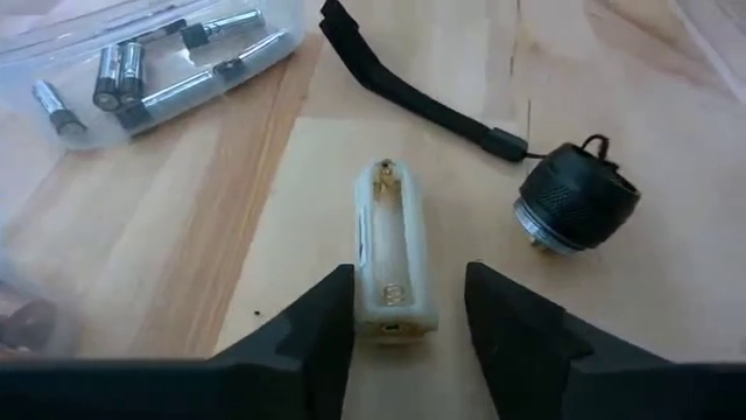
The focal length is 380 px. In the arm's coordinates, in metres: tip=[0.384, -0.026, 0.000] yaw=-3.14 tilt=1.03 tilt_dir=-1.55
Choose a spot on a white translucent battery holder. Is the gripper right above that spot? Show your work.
White translucent battery holder: pixel (394, 302)
Spot straight below the gripper: (411, 280)
Offset right in the image ≈ -0.006 m
Offset up in the image ≈ -0.012 m
Image right, in the arm's axes = (cos(yaw), sin(yaw)) = (cos(-3.14), sin(-3.14)) = (-1.000, -0.002)
Image up, in the arm's axes = (-sin(yaw), cos(yaw)) = (0.002, -1.000)
Move = offset right × image right + offset up × image up = -0.006 × (-1.000, -0.002) + (-0.012) × (0.002, -1.000) = (0.006, 0.012) m
Goal = tip + move = (0.384, -0.026) + (0.006, 0.012) = (0.390, -0.014) m
Length of the move = √(0.006² + 0.012²) = 0.013 m
Lined up (within 0.02 m)? 0.013 < 0.02, so yes
